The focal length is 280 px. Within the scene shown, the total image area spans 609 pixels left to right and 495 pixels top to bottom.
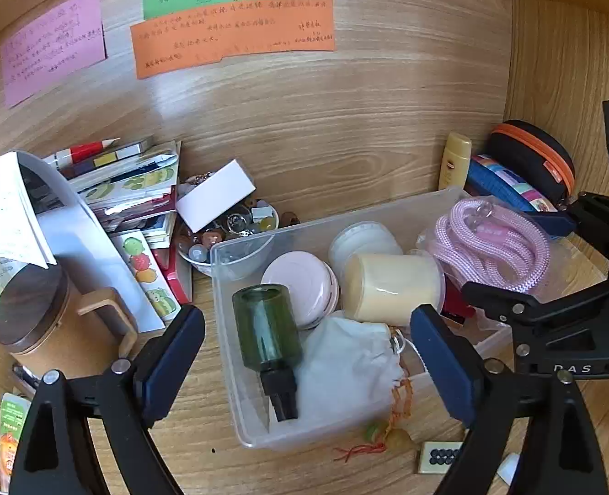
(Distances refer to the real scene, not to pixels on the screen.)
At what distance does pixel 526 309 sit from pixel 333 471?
16.2 centimetres

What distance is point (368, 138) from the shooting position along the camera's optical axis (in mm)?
330

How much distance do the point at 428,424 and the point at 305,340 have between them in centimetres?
11.9

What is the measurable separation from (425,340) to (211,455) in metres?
0.180

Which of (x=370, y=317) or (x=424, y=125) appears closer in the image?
(x=370, y=317)

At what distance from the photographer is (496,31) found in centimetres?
25.6

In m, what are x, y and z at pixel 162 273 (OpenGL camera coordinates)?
(-0.124, -0.024, -0.223)

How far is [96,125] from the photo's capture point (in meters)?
0.217

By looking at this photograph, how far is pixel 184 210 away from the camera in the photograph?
0.238 metres

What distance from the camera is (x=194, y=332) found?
3.96 inches

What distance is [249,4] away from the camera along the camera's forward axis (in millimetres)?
193

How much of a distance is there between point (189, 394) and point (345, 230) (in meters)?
0.199

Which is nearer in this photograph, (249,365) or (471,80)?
(249,365)

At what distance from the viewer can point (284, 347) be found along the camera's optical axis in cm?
17.7

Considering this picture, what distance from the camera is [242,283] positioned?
0.869 ft

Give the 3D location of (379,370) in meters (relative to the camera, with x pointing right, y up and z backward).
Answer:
(0.049, -0.083, -0.171)
